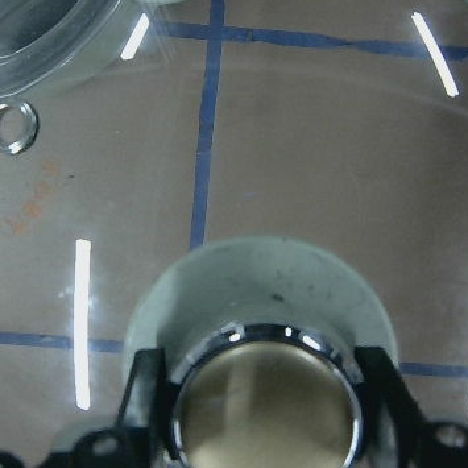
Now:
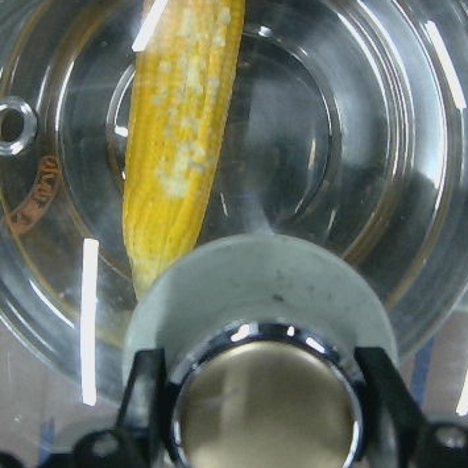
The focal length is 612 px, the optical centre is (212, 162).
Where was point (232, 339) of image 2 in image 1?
moved
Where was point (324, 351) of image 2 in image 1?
moved
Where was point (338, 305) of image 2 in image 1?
moved
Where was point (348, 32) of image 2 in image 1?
out of view
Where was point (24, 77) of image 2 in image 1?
out of view
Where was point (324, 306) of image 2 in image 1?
moved
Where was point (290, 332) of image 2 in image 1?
moved
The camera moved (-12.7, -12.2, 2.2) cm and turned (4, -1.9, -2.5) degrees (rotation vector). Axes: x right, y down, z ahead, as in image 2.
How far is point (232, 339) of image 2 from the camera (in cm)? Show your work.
Match in image 1: it moved, so can't triangulate
Depth by eye: about 12.9 cm
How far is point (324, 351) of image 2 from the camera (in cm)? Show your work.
Match in image 1: it moved, so can't triangulate
Depth by eye: about 12.9 cm
